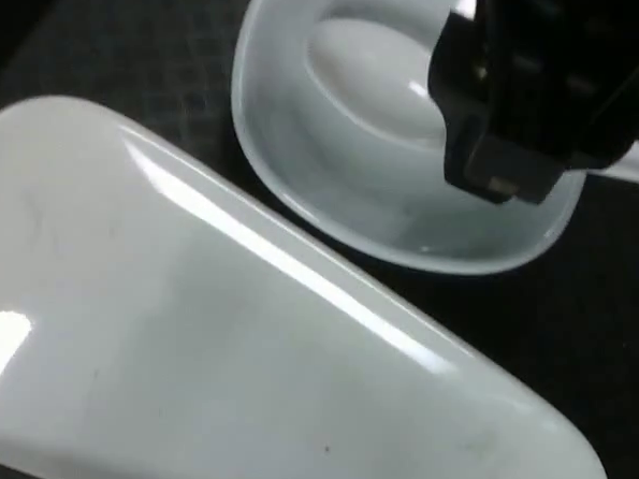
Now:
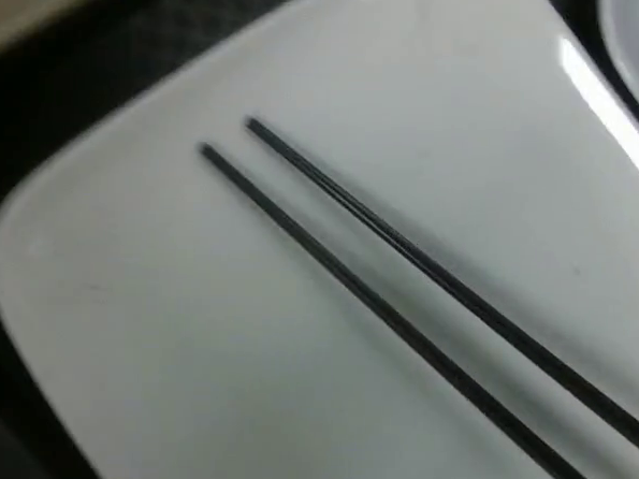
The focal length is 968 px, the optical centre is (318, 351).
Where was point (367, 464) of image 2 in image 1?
out of view
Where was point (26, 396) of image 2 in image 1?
out of view
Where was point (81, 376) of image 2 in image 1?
out of view
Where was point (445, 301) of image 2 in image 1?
out of view
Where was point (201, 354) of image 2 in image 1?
out of view
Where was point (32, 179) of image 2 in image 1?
out of view
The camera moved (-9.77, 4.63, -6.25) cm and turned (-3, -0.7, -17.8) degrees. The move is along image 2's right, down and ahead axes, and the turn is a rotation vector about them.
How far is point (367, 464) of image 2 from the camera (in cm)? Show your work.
In image 1: out of view, so can't triangulate
Depth by eye ≈ 33.2 cm
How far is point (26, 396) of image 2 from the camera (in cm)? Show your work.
In image 1: out of view, so can't triangulate
Depth by eye ≈ 29.9 cm
